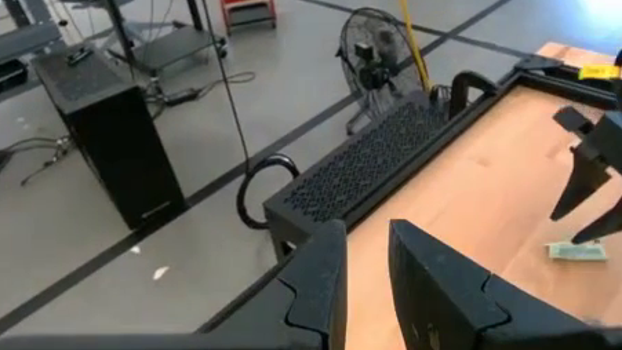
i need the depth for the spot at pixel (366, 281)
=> approx. 0.48m
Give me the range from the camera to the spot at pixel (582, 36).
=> approx. 2.64m
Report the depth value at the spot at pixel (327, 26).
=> approx. 3.16m
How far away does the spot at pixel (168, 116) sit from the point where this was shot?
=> approx. 2.51m
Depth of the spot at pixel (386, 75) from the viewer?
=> approx. 1.89m
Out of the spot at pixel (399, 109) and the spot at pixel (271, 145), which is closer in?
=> the spot at pixel (399, 109)
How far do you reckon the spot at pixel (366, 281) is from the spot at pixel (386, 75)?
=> approx. 1.54m
